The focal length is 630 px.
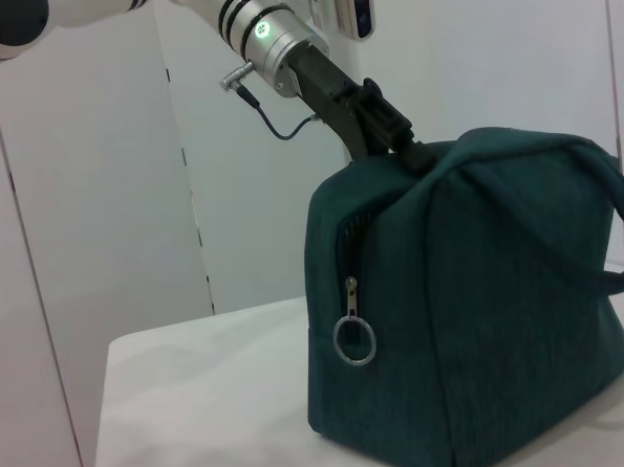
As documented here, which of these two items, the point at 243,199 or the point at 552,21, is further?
the point at 243,199

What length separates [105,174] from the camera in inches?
52.11

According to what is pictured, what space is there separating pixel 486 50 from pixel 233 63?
619 millimetres

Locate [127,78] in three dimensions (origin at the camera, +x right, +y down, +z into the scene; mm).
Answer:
(-382, -323, 1324)

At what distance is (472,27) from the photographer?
2.851 ft

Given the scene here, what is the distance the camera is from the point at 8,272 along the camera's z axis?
130.0 centimetres

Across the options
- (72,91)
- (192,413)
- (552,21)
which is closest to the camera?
(192,413)

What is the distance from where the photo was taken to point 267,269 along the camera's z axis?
1362 mm

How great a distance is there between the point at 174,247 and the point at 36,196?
29.2 cm

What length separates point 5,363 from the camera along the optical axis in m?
1.315

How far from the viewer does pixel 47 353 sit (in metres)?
1.328

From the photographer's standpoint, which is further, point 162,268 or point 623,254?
point 162,268

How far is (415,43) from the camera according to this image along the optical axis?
1021 mm

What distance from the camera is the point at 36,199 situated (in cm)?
130.1

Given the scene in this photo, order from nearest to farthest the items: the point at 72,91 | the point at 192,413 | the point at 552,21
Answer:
the point at 192,413, the point at 552,21, the point at 72,91

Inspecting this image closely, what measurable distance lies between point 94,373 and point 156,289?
0.713ft

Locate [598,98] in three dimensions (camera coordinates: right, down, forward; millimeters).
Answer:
(306, -144, 686)

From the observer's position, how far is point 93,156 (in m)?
1.319

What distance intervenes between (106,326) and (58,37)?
1.966ft

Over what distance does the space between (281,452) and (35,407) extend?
1072 mm

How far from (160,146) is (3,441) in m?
0.696

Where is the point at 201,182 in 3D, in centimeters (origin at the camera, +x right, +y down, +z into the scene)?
(-23.3, -10.8, 134.5)

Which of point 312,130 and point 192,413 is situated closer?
point 192,413
